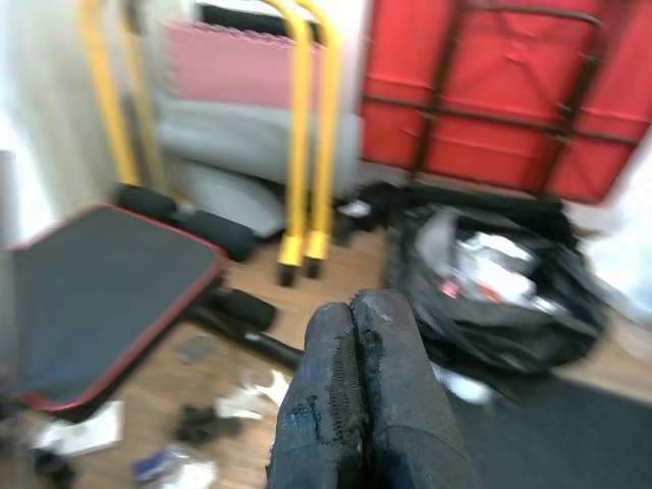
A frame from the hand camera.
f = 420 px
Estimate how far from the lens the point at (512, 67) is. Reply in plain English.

It's 107.3 cm away.

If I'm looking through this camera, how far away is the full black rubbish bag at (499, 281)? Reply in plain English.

Close to 94.2 cm.

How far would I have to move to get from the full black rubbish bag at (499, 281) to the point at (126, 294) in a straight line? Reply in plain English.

Best guess: 77.2 cm.

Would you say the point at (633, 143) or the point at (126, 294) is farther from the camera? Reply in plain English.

The point at (633, 143).

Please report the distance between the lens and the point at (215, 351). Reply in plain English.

The depth is 95.4 cm.

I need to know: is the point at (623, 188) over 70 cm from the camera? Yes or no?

Yes.

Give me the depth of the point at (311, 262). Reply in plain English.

Maybe 116.0 cm.

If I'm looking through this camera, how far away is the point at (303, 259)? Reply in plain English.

The camera is 120.5 cm from the point at (303, 259).

